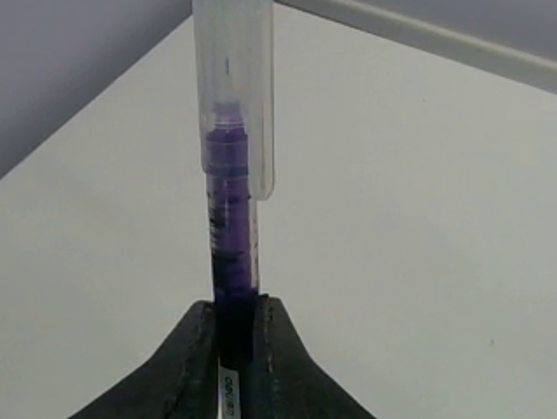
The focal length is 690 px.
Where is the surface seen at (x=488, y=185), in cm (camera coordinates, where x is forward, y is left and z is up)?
(49.6, -14.9, 1.6)

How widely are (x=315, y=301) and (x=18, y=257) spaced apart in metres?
0.269

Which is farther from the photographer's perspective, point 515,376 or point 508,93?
point 508,93

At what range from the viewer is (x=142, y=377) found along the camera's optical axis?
0.099 meters

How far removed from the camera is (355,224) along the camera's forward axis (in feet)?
1.659

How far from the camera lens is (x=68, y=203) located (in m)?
0.605

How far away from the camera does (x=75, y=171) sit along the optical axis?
63.1cm

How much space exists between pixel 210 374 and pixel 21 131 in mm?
638

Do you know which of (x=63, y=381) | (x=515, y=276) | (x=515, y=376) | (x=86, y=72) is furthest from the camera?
(x=86, y=72)

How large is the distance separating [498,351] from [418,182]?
0.148 metres

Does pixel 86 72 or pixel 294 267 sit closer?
pixel 294 267

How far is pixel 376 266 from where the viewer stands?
477mm

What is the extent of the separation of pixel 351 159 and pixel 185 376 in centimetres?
45.7

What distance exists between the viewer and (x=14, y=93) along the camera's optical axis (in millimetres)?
665

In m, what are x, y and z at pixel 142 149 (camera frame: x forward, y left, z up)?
(0.625, 0.124, 0.054)

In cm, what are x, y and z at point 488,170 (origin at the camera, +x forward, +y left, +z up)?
(50.4, -15.2, 2.8)

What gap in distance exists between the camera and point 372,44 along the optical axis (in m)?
0.630

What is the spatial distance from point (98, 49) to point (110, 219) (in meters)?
0.221

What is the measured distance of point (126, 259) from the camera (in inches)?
21.46

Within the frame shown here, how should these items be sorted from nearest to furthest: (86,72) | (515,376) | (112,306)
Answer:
(515,376) → (112,306) → (86,72)

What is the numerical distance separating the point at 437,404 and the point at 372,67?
0.316 m

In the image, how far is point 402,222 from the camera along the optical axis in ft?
1.625
